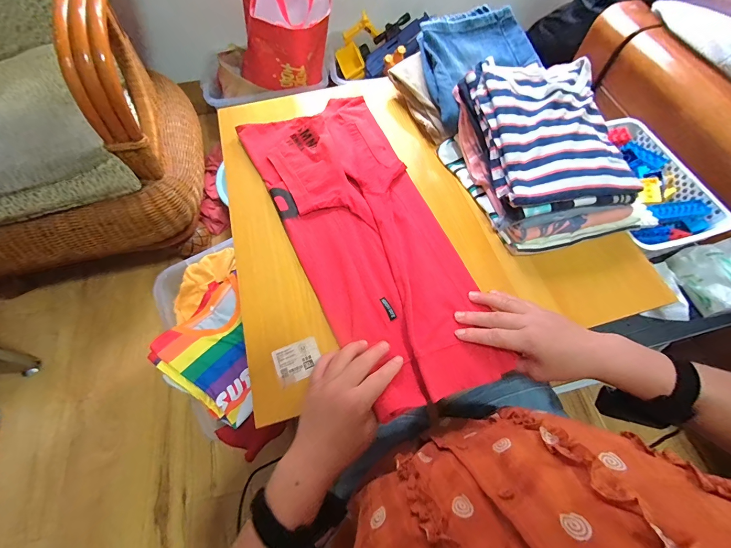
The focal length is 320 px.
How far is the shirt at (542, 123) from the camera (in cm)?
48.5
